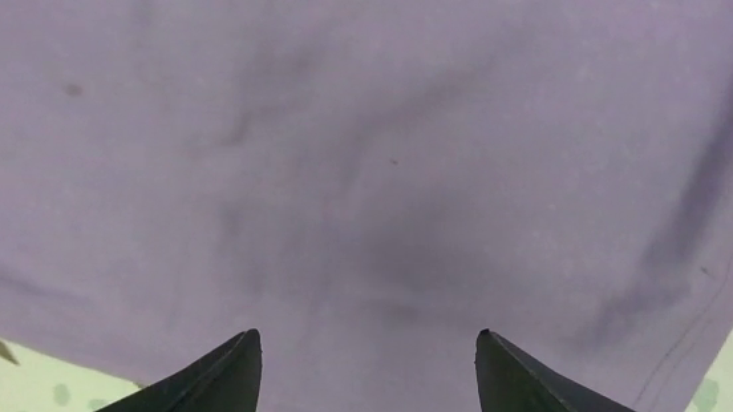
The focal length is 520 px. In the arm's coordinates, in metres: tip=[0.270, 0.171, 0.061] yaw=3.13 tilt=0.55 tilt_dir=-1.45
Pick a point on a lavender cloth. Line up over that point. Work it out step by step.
Lavender cloth: at (368, 160)
Spot straight below the gripper: (379, 284)
Offset right in the image ≈ -0.005 m
Offset up in the image ≈ 0.047 m
Image right, in the arm's axes = (cos(yaw), sin(yaw)) = (cos(3.13), sin(3.13)) = (-1.000, 0.012)
Image up, in the arm's axes = (-sin(yaw), cos(yaw)) = (-0.012, -1.000)
Move = offset right * image right + offset up * image up = -0.005 * (-1.000, 0.012) + 0.047 * (-0.012, -1.000) = (0.004, -0.047) m
New position = tip + move = (0.270, 0.171) + (0.004, -0.047) = (0.274, 0.124) m
Distance to move = sqrt(0.004^2 + (-0.047)^2) = 0.047 m
Lined up before moving (within 0.02 m)? 0.047 >= 0.02, so no
